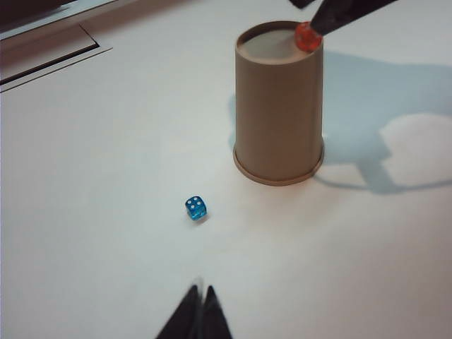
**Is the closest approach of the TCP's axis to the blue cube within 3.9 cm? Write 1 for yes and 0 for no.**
0

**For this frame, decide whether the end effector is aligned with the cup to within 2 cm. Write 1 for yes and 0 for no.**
0

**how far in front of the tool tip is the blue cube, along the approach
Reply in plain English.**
The approach depth from the fingertips to the blue cube is about 11.4 cm.

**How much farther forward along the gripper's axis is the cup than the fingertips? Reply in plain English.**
For the fingertips to be even with the cup, the arm must advance 12.8 cm.

